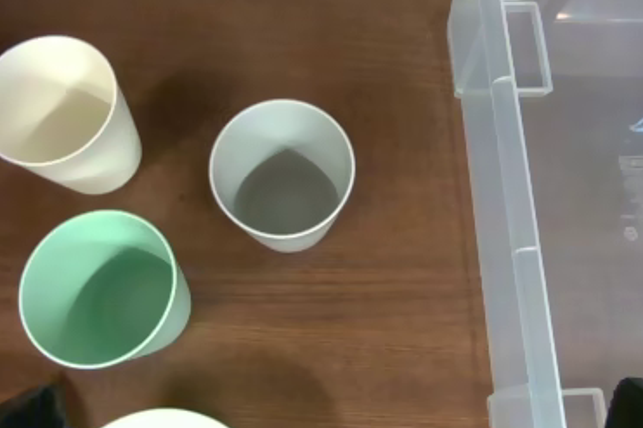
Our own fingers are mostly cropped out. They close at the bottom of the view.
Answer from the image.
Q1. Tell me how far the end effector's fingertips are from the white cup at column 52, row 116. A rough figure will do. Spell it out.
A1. Three hundred thirty millimetres.

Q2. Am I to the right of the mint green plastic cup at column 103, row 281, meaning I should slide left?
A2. Yes.

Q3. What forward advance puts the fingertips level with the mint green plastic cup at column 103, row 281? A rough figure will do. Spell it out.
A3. Two hundred seventeen millimetres.

